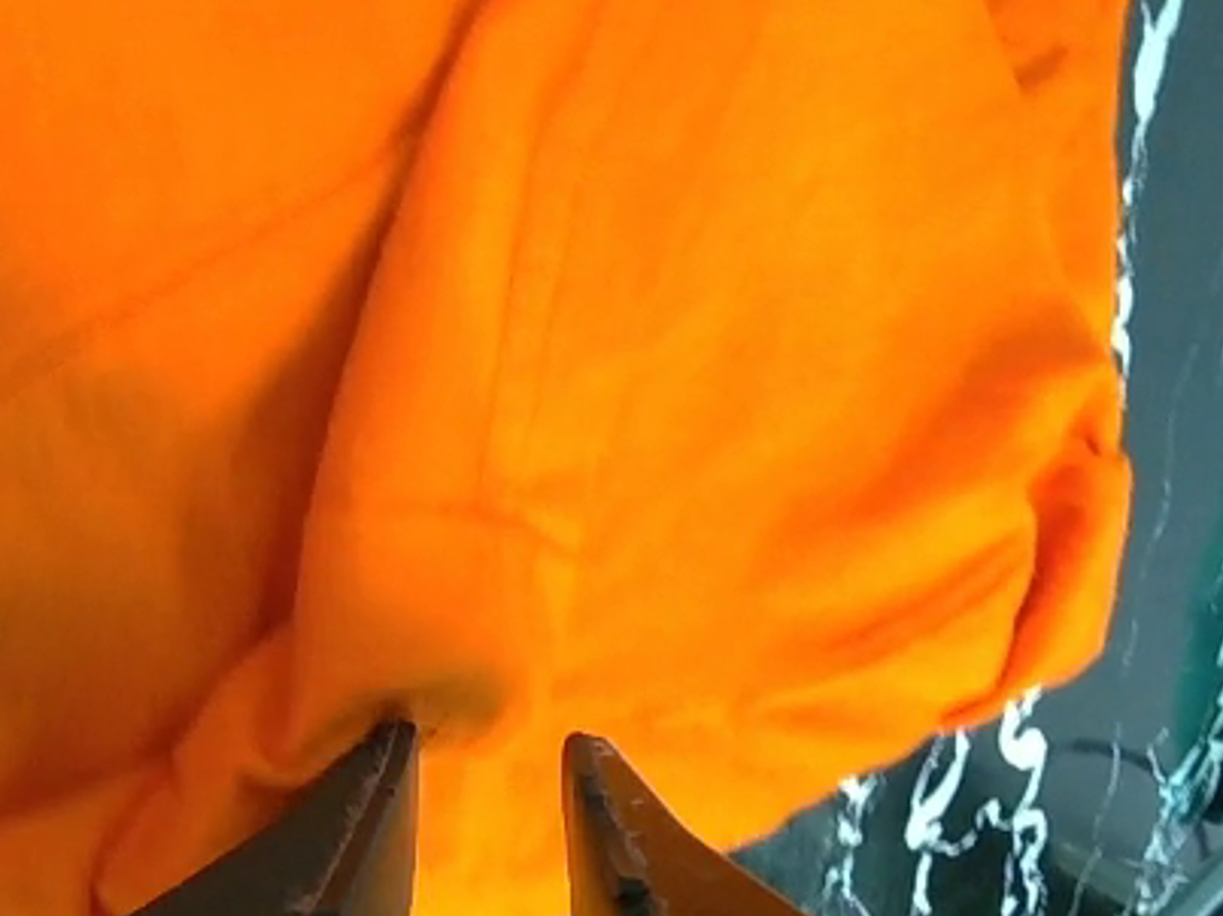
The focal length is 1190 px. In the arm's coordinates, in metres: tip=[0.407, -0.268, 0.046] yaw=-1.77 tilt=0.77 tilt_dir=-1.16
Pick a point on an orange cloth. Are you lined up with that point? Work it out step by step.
Orange cloth: pixel (144, 326)
Spot straight below the gripper: (472, 744)
Gap right in the picture ≈ -0.030 m
Gap up in the picture ≈ 0.054 m
Picture right, in the arm's axes = (cos(yaw), sin(yaw)) = (cos(-1.77), sin(-1.77)) = (-0.198, -0.980)
Picture up, in the arm's axes = (-sin(yaw), cos(yaw)) = (0.980, -0.198)
Move = gap right · picture right + gap up · picture up = -0.030 · (-0.198, -0.980) + 0.054 · (0.980, -0.198) = (0.059, 0.019) m
New position = tip + move = (0.407, -0.268) + (0.059, 0.019) = (0.466, -0.249) m
Length of the move = √(0.059² + 0.019²) = 0.062 m
Lined up (within 0.02 m)? 0.062 ≥ 0.02, so no
